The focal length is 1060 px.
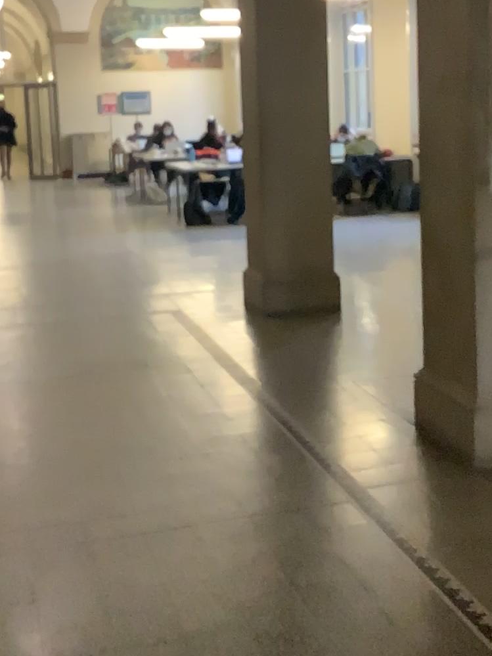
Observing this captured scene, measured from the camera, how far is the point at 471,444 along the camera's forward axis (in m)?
4.45

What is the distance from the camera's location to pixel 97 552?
3752 millimetres

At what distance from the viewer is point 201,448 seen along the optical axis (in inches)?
186

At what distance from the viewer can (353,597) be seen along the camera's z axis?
3379 mm

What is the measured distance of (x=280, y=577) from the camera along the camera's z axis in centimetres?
353

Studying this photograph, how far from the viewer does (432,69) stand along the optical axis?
4342 millimetres

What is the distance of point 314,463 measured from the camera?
4530mm

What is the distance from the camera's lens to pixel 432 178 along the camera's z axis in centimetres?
451

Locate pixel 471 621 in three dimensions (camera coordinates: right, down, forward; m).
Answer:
(0.66, 0.85, 3.18)

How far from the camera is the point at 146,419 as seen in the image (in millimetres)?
5102
